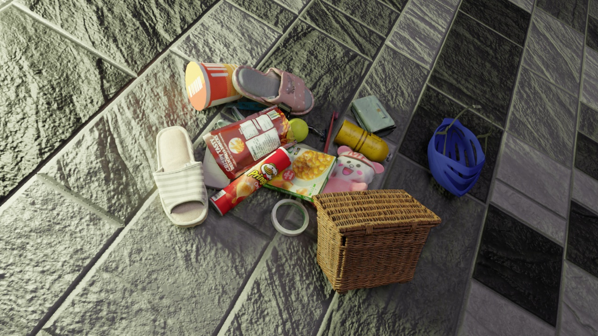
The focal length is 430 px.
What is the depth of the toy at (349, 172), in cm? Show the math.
Opposite edges: (322, 192), (384, 168)
Actual size parallel to the image plane ≈ 17.2 cm
Apparent size = √((384 - 322)² + (192 - 168)²) = 66 px
Distance = focal length × actual size / apparent size = 430 × 17.2 / 66 = 112.1 cm
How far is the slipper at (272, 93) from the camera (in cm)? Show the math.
Opposite edges: (233, 73), (314, 103)
Actual size parallel to the image plane ≈ 23.6 cm
Apparent size = √((314 - 233)² + (103 - 73)²) = 86 px
Distance = focal length × actual size / apparent size = 430 × 23.6 / 86 = 118.0 cm
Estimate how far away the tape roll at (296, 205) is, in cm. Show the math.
Opposite edges: (270, 218), (309, 218)
Actual size parallel to the image plane ≈ 9.5 cm
Apparent size = 309 - 270 = 39 px
Distance = focal length × actual size / apparent size = 430 × 9.5 / 39 = 104.7 cm
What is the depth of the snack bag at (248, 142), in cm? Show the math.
Opposite edges: (214, 159), (286, 117)
Actual size parallel to the image plane ≈ 20.8 cm
Apparent size = √((286 - 214)² + (159 - 117)²) = 83 px
Distance = focal length × actual size / apparent size = 430 × 20.8 / 83 = 107.8 cm
